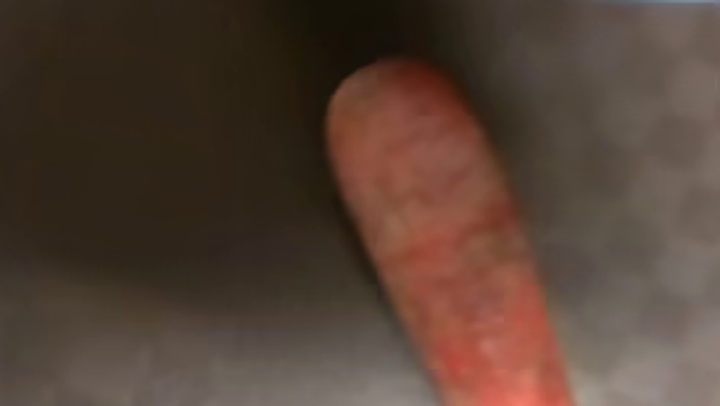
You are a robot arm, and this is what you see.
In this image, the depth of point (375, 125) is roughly 5.9 in.
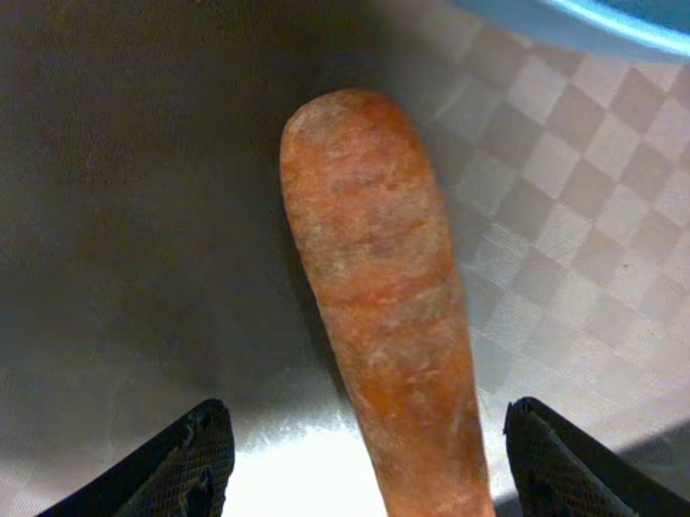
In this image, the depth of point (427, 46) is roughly 3.9 in.
